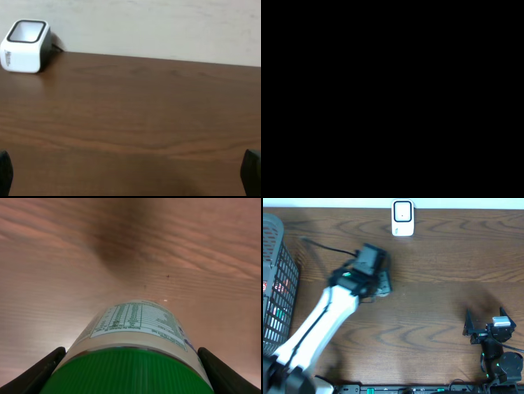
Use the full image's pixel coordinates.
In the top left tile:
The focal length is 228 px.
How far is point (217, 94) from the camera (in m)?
0.465
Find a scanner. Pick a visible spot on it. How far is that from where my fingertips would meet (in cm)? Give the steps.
Where the fingertips would meet: at (123, 172), depth: about 9.5 cm
Scanner: at (27, 46), depth: about 46.9 cm
Ahead = object depth - fingertip depth = 46.9 - 9.5 = 37.4 cm
Right of the fingertips: about -19.9 cm
Down from the fingertips: about -12.2 cm
Straight-line distance = sqrt(ahead^2 + right^2 + down^2) = sqrt(37.4^2 + (-19.9)^2 + (-12.2)^2) = 44.1 cm
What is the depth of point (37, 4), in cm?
55.5
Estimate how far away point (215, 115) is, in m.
0.405
